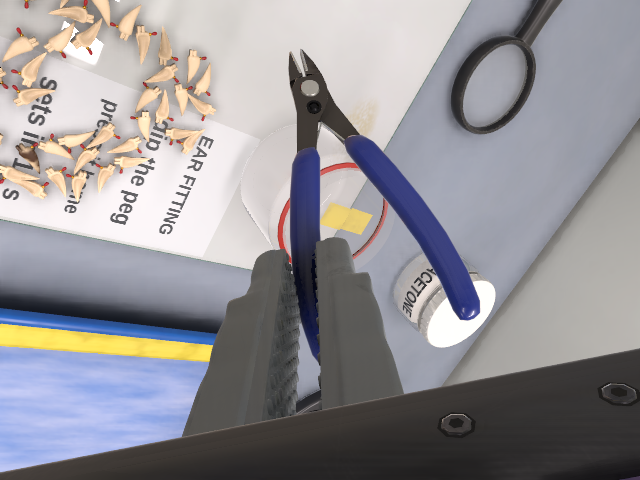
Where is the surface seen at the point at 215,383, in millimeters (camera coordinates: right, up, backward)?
(-22, -30, -106)

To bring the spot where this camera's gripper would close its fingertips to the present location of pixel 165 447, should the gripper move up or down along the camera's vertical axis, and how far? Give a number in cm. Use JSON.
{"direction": "down", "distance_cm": 1.8}

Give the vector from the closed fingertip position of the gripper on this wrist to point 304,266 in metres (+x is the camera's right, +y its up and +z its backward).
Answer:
(-0.001, 0.003, 0.001)

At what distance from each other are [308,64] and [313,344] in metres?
0.12

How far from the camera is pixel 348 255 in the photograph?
0.535ft

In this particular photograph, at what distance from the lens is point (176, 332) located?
1.294 feet

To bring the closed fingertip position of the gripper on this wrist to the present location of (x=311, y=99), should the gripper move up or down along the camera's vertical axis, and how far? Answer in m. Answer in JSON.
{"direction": "up", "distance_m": 0.071}

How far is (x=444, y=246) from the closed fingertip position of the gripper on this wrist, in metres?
0.05

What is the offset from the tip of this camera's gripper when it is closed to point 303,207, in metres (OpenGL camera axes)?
(-0.002, 0.025, -0.007)

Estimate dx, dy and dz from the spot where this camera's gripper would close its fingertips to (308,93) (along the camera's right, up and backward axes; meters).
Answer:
(0.000, 0.073, -0.026)

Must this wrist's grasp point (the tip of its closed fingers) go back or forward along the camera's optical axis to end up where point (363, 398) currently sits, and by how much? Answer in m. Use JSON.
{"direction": "back", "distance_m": 0.094}

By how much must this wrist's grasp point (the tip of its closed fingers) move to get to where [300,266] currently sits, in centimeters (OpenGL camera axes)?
(-0.3, 0.3, 0.1)

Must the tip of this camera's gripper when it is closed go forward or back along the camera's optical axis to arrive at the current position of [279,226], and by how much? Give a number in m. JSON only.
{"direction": "forward", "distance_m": 0.145}

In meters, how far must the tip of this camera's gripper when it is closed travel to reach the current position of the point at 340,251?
0.03

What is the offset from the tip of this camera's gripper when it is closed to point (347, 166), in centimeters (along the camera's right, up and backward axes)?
(2.2, 6.0, -14.4)

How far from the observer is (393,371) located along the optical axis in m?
0.10

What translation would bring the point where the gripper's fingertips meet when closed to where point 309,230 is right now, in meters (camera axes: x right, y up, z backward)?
(0.001, 0.016, -0.004)

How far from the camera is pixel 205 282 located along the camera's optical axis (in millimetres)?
421
